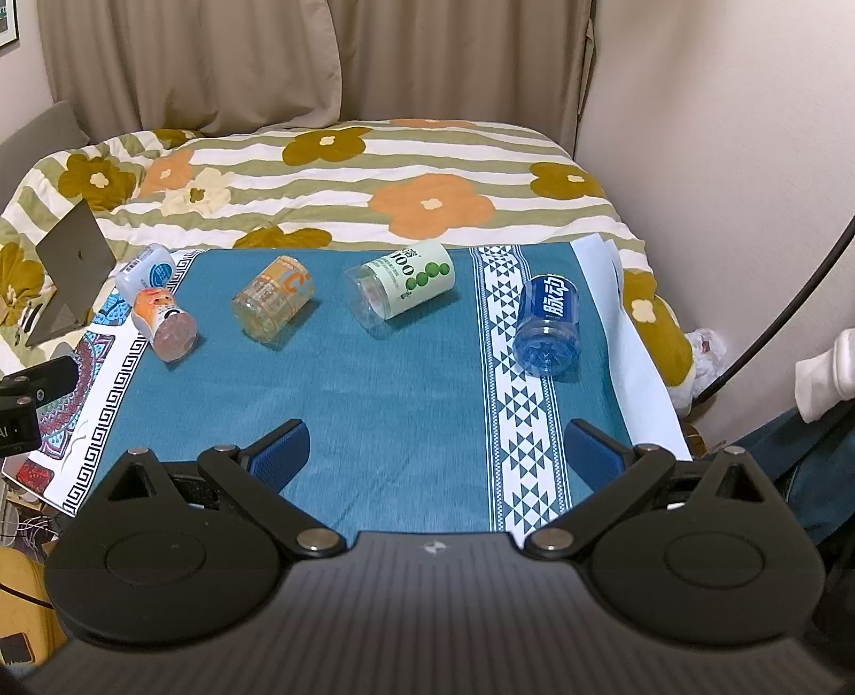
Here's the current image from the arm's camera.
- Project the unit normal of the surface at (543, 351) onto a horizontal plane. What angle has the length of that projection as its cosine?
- Roughly 8°.
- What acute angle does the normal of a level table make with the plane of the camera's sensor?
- Roughly 52°.
